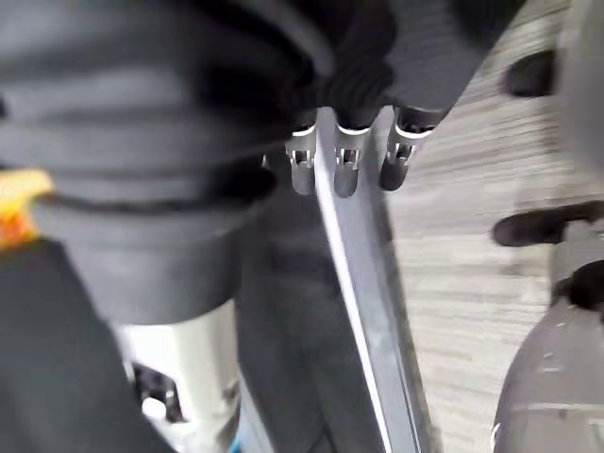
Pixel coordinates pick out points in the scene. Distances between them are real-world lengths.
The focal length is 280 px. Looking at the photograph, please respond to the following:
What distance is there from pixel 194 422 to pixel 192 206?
88 mm

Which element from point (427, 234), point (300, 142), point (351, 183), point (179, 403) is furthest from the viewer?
point (427, 234)

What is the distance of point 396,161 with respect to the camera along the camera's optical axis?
0.145 meters

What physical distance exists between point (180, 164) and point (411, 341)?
36.23 inches

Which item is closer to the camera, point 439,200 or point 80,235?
point 80,235

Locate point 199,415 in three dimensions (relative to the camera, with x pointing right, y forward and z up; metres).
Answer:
(-0.035, 0.105, -0.066)

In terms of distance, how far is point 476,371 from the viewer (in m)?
0.745

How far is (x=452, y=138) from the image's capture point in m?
0.567

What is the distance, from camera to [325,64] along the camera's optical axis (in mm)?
61

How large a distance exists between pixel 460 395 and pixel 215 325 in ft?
3.176

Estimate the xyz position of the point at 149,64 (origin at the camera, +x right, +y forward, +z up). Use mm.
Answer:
(-22, 43, 26)

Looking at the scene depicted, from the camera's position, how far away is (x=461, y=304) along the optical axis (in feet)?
2.281

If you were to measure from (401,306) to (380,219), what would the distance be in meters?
0.265

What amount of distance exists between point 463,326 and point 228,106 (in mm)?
833

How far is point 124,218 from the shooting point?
0.065m

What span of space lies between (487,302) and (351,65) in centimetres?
75.8

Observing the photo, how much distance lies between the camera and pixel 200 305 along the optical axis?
0.290 feet

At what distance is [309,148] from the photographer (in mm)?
144

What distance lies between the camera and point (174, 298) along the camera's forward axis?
0.083m

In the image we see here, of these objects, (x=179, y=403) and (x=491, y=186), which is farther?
(x=491, y=186)

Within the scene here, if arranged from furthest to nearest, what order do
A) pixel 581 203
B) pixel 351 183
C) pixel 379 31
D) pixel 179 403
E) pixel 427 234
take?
1. pixel 427 234
2. pixel 581 203
3. pixel 351 183
4. pixel 179 403
5. pixel 379 31

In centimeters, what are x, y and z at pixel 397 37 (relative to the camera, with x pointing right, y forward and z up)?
(2.2, 6.0, 4.2)

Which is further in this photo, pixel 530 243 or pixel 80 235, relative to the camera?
pixel 530 243
